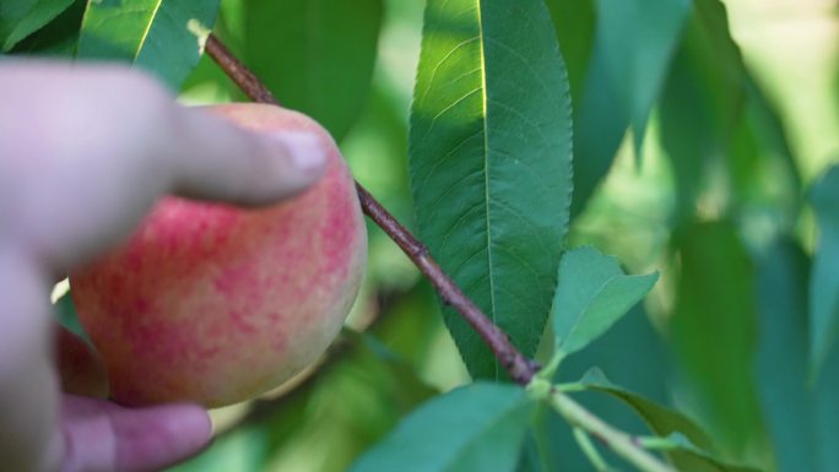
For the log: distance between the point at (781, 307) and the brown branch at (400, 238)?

Roughly 23.0 centimetres in a straight line.

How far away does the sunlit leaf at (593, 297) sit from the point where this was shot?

That's 42.4 centimetres.

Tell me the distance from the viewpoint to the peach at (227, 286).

About 40.1 centimetres.

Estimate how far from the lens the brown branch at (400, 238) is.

Looks like 43.4 centimetres.

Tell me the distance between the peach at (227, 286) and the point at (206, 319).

The distance is about 0.9 centimetres.

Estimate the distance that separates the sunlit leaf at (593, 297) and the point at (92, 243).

roughly 13.5 centimetres

